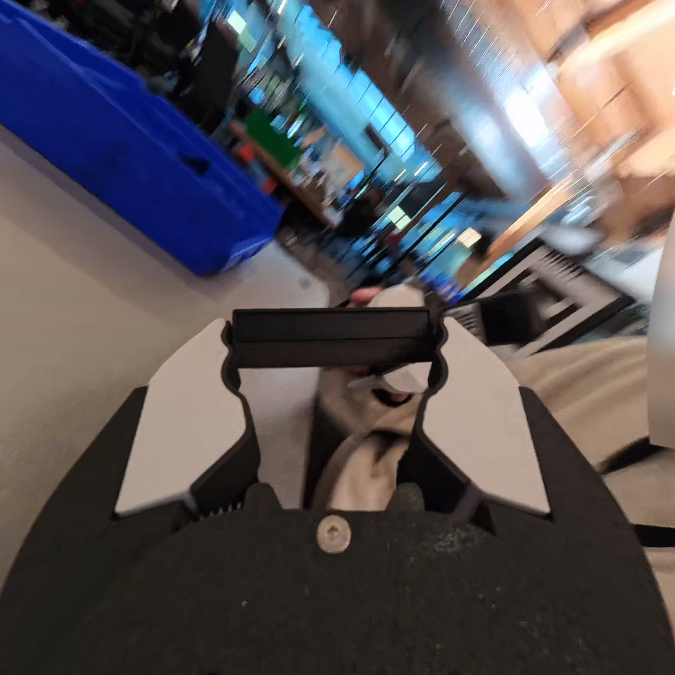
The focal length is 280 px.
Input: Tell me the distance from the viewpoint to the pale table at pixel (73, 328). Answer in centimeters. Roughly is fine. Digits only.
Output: 20
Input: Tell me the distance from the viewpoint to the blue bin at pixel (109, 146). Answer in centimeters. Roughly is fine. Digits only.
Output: 30
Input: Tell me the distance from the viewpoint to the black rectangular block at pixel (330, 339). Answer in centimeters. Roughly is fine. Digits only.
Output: 12
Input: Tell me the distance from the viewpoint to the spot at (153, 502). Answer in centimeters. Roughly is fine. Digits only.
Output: 6
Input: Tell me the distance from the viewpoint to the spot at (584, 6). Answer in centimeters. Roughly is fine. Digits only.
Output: 262
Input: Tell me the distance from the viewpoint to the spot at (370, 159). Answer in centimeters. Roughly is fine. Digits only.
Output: 448
